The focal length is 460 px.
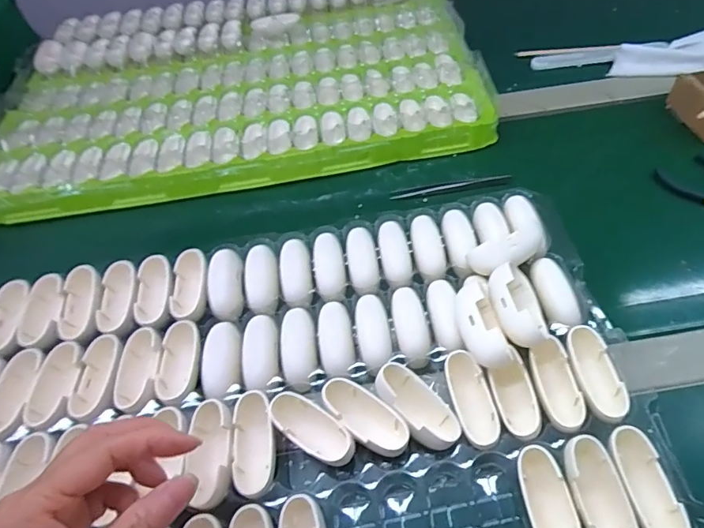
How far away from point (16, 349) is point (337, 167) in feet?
1.093

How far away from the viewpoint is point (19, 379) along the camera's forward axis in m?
0.400

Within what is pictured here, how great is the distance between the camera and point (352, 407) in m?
0.328

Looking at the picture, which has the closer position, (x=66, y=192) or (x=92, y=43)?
(x=66, y=192)

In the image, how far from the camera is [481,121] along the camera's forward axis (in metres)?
0.497

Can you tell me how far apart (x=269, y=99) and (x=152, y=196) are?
0.590ft

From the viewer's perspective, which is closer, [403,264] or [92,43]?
[403,264]

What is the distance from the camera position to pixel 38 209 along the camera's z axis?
1.719 ft

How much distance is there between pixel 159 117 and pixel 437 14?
0.399 m

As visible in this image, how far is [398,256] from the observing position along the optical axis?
421 millimetres

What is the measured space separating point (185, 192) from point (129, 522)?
0.375 meters

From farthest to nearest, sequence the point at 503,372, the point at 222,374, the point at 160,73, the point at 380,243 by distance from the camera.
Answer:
the point at 160,73 > the point at 380,243 > the point at 222,374 > the point at 503,372

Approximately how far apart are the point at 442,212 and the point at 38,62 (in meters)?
0.620

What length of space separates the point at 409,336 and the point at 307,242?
139mm

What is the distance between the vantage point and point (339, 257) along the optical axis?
430mm

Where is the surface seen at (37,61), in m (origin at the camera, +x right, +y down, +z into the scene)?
(-0.434, -0.283, 0.683)

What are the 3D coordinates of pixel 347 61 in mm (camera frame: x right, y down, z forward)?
(-5, -280, 627)

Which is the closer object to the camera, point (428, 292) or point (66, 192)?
point (428, 292)

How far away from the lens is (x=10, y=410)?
0.379 metres

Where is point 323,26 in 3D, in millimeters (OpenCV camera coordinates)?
(-41, -358, 688)

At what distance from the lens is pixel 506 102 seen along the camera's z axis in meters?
0.527

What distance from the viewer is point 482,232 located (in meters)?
0.411

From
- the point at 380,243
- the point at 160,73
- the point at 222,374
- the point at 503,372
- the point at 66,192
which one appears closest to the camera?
the point at 503,372
